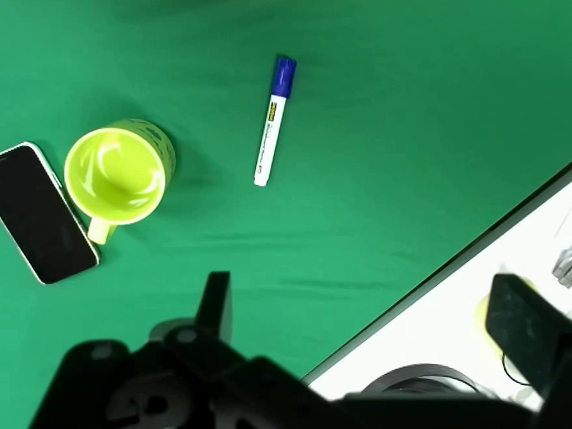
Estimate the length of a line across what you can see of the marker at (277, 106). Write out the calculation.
True span ≈ 13.4 cm
Edges: (261, 186), (287, 58)
Span in pixels = sqrt((287 - 261)^2 + (186 - 58)^2) = 131 px
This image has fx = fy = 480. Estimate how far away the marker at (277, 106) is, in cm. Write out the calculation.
Distance from the camera = focal length * true span / span in pixels = 480 * 13.4 / 131 = 49.1 cm
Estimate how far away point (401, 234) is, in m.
0.564
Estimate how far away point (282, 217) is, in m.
0.543
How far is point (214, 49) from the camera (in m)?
0.479
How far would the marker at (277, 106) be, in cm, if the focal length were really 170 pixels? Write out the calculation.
Distance from the camera = focal length * true span / span in pixels = 170 * 13.4 / 131 = 17.4 cm
